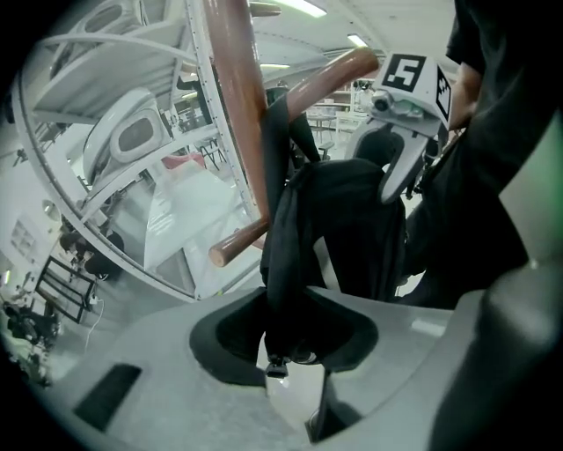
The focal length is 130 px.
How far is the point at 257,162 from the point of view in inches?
4.43

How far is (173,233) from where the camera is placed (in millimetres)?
569

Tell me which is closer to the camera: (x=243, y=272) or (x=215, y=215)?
(x=215, y=215)

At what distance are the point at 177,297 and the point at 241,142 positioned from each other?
0.838m

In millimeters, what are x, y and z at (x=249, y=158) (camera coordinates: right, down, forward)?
(-29, -56, 110)

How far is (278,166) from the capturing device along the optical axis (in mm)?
102

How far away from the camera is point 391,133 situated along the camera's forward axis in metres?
0.126

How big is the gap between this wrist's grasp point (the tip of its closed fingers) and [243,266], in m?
0.974

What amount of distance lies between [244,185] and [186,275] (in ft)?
2.891

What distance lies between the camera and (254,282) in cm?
100.1

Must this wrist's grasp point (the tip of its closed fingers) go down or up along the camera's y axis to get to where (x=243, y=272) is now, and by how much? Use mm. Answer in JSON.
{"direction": "down", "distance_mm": 340}

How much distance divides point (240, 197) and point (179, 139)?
332mm

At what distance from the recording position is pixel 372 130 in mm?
144

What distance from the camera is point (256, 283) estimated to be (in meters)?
1.000

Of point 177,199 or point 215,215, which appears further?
point 177,199

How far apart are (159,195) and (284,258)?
1355mm

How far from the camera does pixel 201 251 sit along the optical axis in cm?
106.2

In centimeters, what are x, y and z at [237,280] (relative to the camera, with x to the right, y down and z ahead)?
(-33.6, 45.4, 93.7)

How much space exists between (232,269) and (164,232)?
557 mm

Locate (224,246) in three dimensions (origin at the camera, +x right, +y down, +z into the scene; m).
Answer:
(-0.046, 0.020, 0.100)

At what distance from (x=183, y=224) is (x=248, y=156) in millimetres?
709

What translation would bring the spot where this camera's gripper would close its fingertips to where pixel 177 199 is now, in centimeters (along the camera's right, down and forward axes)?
(-75.4, -20.9, 68.6)

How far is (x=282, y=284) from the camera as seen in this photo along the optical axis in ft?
0.264
